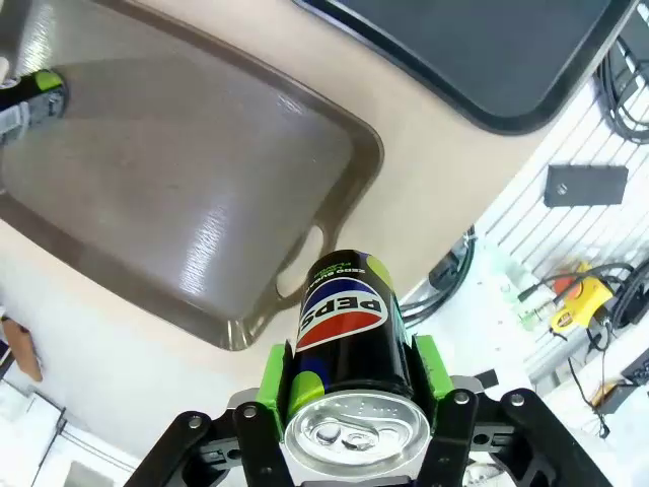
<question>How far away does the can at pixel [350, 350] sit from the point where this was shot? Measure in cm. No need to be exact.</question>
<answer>12 centimeters</answer>
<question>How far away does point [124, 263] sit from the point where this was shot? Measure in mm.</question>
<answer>364 millimeters</answer>
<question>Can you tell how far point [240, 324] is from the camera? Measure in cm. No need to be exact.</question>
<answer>40 centimeters</answer>
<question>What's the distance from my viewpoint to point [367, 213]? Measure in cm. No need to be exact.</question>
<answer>32 centimeters</answer>
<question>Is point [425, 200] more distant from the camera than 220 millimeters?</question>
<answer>yes</answer>
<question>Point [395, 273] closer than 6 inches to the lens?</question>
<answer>no</answer>
